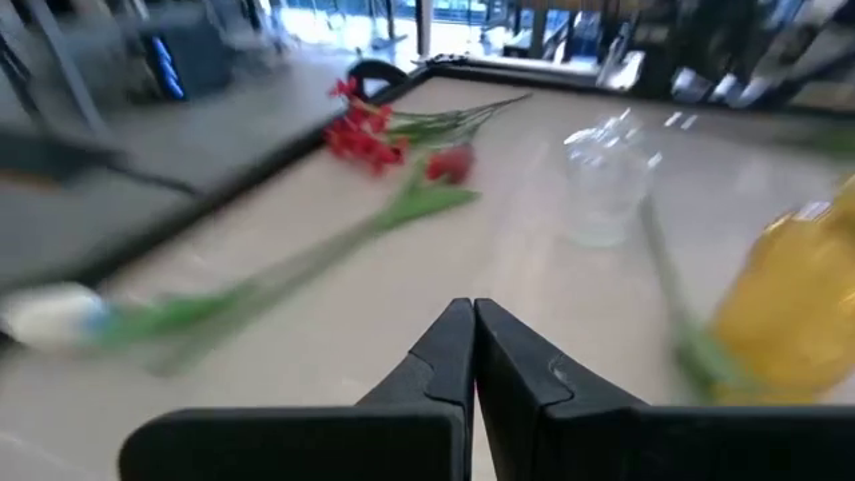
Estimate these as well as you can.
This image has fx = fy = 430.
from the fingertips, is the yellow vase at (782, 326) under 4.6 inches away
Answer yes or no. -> no
